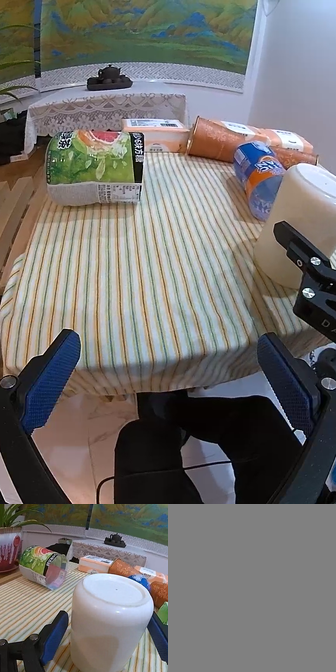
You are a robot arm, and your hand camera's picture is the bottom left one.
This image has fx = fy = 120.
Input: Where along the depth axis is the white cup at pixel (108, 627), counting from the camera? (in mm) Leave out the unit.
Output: 76
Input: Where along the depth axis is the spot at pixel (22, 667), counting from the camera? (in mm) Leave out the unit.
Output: 108
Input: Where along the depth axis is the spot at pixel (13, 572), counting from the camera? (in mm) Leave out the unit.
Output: 389
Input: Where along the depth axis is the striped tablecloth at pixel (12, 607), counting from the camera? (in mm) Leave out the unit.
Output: 199
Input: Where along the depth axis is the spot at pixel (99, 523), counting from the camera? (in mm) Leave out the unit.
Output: 1599
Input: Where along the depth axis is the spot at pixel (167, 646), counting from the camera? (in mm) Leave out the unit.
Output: 60
